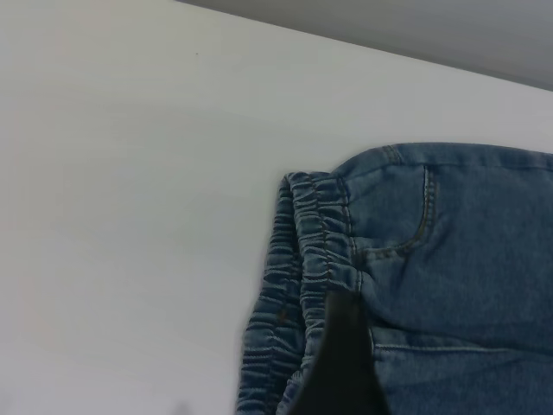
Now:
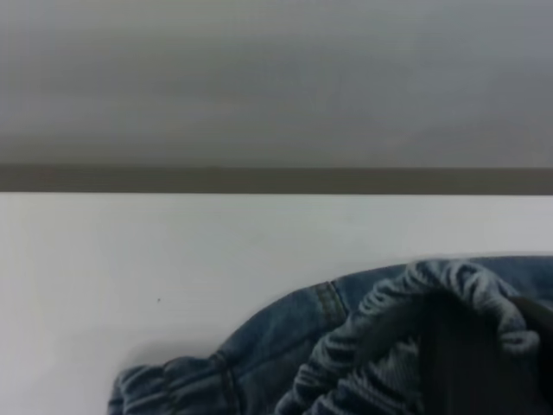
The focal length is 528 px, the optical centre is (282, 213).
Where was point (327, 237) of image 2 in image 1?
[392, 75]
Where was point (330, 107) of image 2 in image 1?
[400, 22]
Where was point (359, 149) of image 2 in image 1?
[412, 51]
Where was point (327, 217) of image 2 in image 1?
[393, 67]
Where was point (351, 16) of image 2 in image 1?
out of view
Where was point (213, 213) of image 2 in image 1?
[335, 52]
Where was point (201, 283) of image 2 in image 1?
[328, 79]
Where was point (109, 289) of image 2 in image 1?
[284, 70]
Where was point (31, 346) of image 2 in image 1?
[248, 83]
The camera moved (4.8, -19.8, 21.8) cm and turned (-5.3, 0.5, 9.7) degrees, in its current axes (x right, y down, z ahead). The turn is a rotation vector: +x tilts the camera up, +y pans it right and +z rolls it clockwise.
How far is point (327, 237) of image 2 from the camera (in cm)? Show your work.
In image 1: (392, 75)
Lens distortion: small
Corrected for the turn = (392, 75) rotated by (5.3, -0.5, -9.7) degrees = (361, 5)
Parallax in y = 5 - 237 = -232 px
Pixels from centre = 5 - 213 = -208 px
Depth = (focal length * move down - pixels from centre * move ahead) / parallax = (528 * (-19.8) - (-208) * 21.8) / (-232) = (-10454.4 - (-4534.4)) / (-232) = -5920 / (-232) = 25.5 cm
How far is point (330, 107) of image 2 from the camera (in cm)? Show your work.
In image 1: (400, 22)
Lens distortion: small
Corrected for the turn = (400, 22) rotated by (5.3, -0.5, -9.7) degrees = (361, -52)
Parallax in y = -52 - 107 = -159 px
Pixels from centre = -52 - 213 = -265 px
Depth = (focal length * move down - pixels from centre * move ahead) / parallax = (528 * (-19.8) - (-265) * 21.8) / (-159) = (-10454.4 - (-5777)) / (-159) = -4677.4 / (-159) = 29.4 cm
